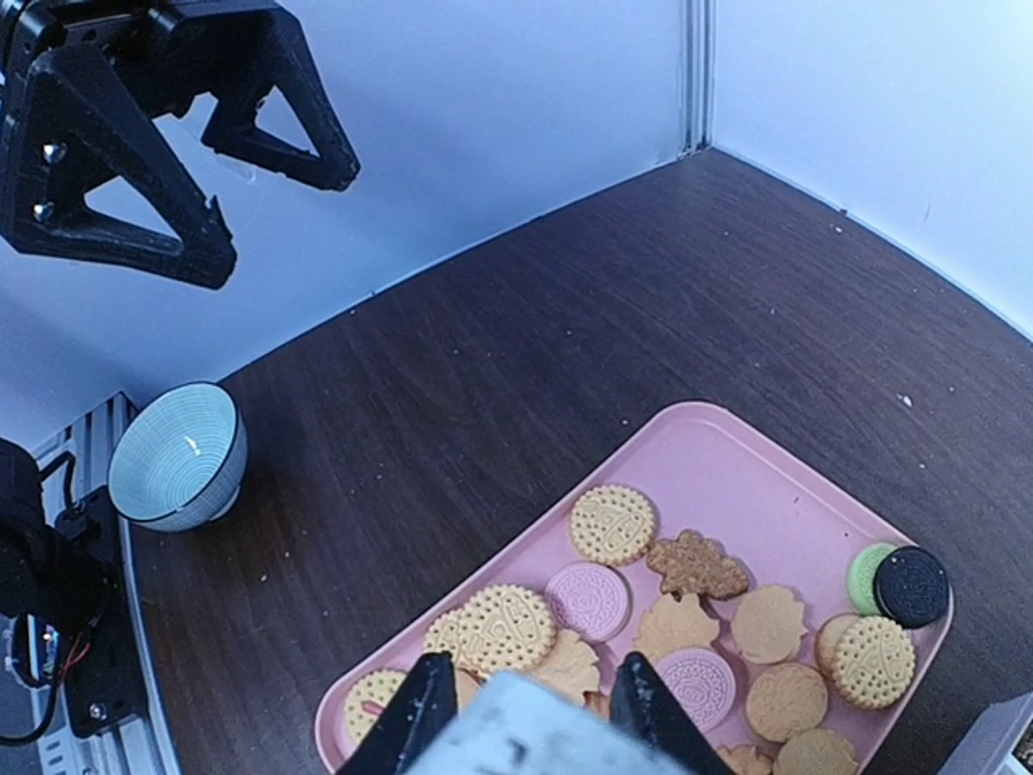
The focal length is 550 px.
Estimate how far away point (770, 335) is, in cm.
38.3
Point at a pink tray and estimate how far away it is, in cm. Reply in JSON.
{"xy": [715, 477], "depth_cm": 31.1}
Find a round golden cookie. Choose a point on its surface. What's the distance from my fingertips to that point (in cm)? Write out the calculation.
Where the fingertips would meet: pixel (533, 677), depth ~ 9.2 cm
Round golden cookie: pixel (610, 517), depth ~ 29.3 cm
Ahead = object depth - fingertip depth = 29.3 - 9.2 = 20.1 cm
Right of the fingertips ~ 4.6 cm
Down from the fingertips ~ 1.9 cm
Straight-line distance = sqrt(ahead**2 + right**2 + down**2) = sqrt(20.1**2 + 4.6**2 + 1.9**2) = 20.7 cm
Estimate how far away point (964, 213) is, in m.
0.38
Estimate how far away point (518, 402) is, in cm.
37.1
